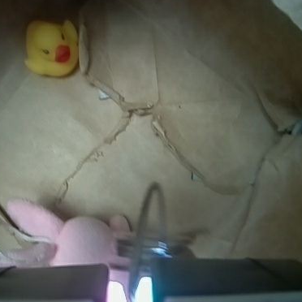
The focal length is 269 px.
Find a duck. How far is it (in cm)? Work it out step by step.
Location: (52, 48)
Edges: (51, 23), (51, 75)
Apparent size = 75 - 23 = 52 px
Real size: about 2.9 cm
Distance from the camera = focal length * real size / apparent size = 269 * 2.9 / 52 = 15.0 cm
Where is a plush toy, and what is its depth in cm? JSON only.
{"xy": [75, 240], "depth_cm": 13.4}
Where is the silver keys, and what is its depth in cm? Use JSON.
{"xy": [150, 234], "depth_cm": 17.0}
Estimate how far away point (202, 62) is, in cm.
16.9
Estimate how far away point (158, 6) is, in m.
0.159
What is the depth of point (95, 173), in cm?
17.3
